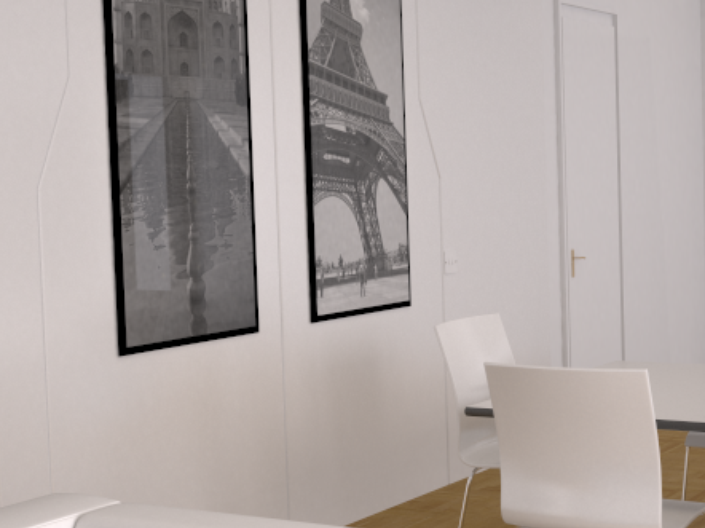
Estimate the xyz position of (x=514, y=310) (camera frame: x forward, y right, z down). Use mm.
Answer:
(7273, 832, 238)

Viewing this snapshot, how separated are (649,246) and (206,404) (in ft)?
15.9

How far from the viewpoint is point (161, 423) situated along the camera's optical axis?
4971 mm

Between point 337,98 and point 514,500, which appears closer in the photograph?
point 514,500

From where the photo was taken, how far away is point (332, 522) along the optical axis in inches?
231

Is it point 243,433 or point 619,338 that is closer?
point 243,433

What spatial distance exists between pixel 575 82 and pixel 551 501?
4727 millimetres

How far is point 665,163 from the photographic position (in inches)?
375

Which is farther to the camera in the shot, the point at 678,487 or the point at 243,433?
the point at 678,487

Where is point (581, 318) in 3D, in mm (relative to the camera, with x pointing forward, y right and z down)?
(8316, 1345, 319)

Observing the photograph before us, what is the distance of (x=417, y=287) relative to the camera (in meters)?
6.45

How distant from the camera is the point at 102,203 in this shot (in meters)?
4.72

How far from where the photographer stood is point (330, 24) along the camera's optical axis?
5.83 meters

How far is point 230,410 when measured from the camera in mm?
5300

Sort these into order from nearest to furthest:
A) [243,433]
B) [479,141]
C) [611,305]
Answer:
[243,433]
[479,141]
[611,305]

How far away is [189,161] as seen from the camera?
5.07 metres

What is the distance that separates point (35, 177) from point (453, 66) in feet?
9.15

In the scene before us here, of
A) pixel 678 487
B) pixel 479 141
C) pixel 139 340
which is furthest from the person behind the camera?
pixel 479 141

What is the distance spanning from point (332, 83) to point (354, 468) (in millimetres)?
1625

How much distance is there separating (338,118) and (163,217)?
3.90 feet

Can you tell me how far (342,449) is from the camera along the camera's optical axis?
5933mm

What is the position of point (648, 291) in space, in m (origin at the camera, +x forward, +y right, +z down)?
(9.26, 1.93, 0.18)

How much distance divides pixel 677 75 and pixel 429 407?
13.6 feet
